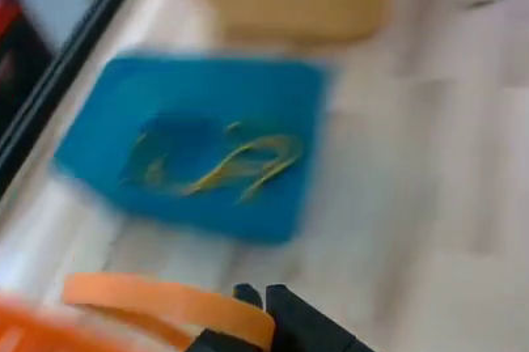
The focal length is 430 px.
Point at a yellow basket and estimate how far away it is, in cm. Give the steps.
Location: (301, 15)
Edges: (218, 15), (386, 15)
Size in the image = 386 − 218 = 168 px
Real size ≈ 15.7 cm
Distance from the camera = focal length × real size ÷ size in the image = 430 × 15.7 ÷ 168 = 40.2 cm
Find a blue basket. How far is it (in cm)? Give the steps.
Location: (170, 100)
Edges: (84, 107), (311, 160)
Size in the image = √((311 − 84)² + (160 − 107)²) = 233 px
Real size ≈ 18.5 cm
Distance from the camera = focal length × real size ÷ size in the image = 430 × 18.5 ÷ 233 = 34.1 cm
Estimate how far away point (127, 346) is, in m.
0.300
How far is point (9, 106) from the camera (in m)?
1.565
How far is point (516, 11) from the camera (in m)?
0.369
